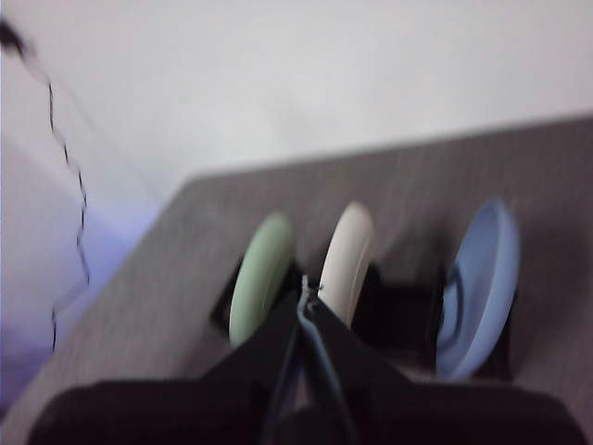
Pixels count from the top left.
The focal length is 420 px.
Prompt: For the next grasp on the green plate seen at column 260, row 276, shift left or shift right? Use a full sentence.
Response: From the hand's current position, the green plate seen at column 260, row 276 is to the left.

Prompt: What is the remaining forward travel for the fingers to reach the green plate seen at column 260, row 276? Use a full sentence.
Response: To be level with the green plate seen at column 260, row 276, the gripper must still advance 35.2 centimetres.

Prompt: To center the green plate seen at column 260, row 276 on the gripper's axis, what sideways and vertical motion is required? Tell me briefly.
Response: Move 5.4 centimetres left and 18.4 centimetres down.

